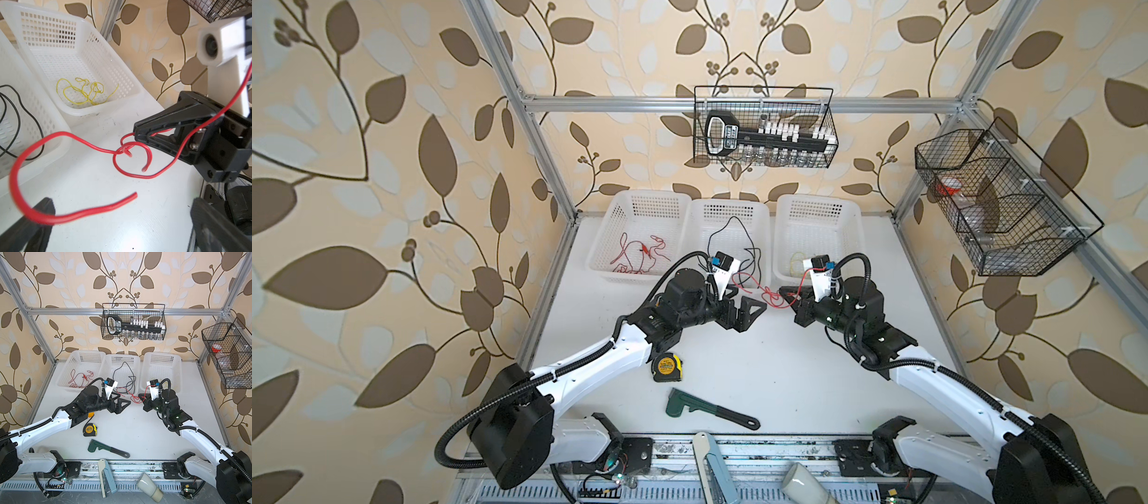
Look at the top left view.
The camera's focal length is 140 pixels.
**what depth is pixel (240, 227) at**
31.3 cm or so.

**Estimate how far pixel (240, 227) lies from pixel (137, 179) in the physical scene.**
~24.1 cm

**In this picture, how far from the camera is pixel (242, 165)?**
Estimated at 13.8 cm.

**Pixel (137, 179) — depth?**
I'd estimate 36.7 cm.

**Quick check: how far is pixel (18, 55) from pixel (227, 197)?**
Roughly 55.2 cm.

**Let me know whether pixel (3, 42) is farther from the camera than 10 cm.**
yes

